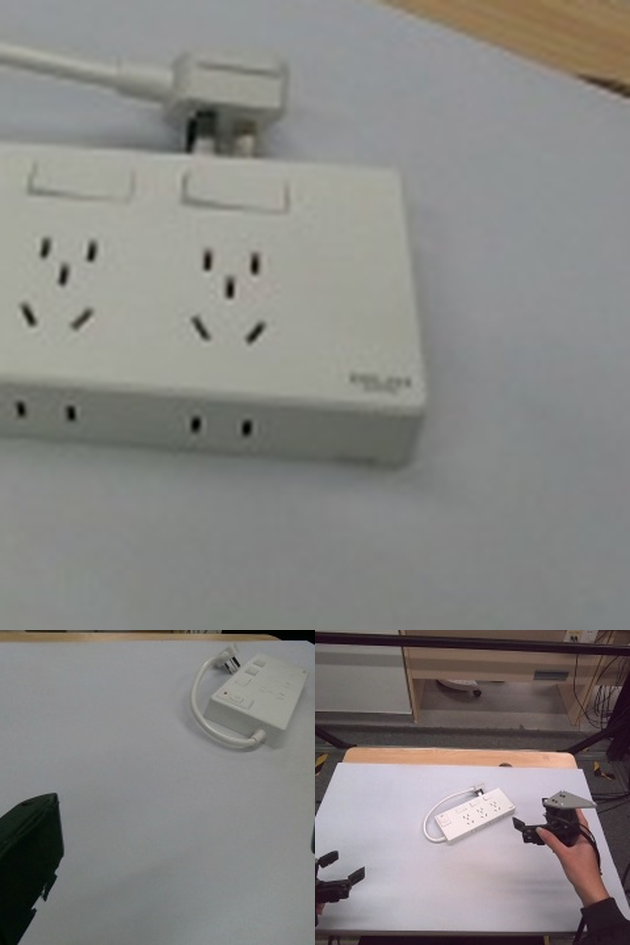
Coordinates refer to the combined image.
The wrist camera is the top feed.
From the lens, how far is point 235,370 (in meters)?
0.250

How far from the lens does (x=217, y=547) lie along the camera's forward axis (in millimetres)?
246

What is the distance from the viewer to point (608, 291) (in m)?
0.317

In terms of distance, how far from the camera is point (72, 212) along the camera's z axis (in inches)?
10.83

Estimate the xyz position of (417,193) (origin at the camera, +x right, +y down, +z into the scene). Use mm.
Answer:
(32, -39, 333)

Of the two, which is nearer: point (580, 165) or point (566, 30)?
point (580, 165)

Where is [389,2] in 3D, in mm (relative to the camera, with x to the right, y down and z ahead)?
(31, -135, 439)

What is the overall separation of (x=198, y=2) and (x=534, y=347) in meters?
0.190

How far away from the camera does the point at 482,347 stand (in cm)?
29.6

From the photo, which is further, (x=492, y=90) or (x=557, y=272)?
(x=492, y=90)

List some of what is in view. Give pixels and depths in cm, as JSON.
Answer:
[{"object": "power strip", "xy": [95, 291], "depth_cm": 25.9}]

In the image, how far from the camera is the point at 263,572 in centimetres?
24.4

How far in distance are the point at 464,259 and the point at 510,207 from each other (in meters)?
0.029

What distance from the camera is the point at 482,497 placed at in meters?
0.266

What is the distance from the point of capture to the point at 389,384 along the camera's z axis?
0.253 m

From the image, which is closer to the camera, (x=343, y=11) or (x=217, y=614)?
(x=217, y=614)

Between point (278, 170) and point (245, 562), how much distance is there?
113mm

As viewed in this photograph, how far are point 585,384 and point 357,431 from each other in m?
0.074
